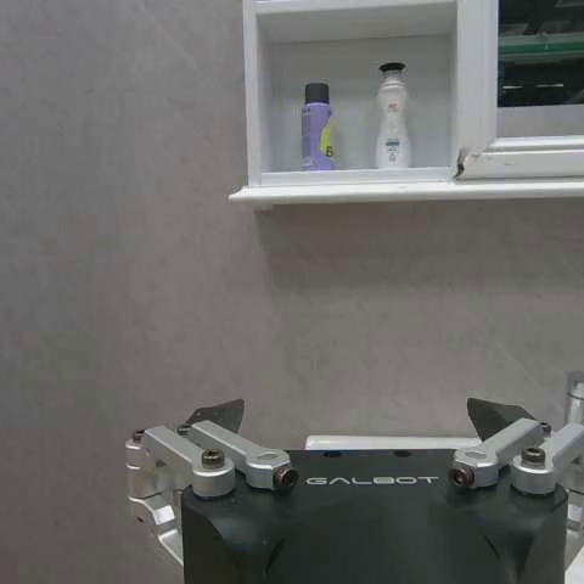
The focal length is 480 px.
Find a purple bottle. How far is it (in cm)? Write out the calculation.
Pixel: (318, 112)
Edges: (318, 83), (318, 169)
Span in pixels = 169 - 83 = 86 px
Actual span ≈ 11.8 cm
Distance = focal length · actual span / span in pixels = 480 · 11.8 / 86 = 65.9 cm
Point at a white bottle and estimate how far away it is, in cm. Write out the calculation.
Pixel: (393, 146)
Edges: (393, 62), (393, 167)
Span in pixels = 167 - 62 = 105 px
Actual span ≈ 14.1 cm
Distance = focal length · actual span / span in pixels = 480 · 14.1 / 105 = 64.5 cm
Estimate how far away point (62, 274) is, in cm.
81.6
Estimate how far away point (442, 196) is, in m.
0.600
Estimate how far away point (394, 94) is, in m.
0.649
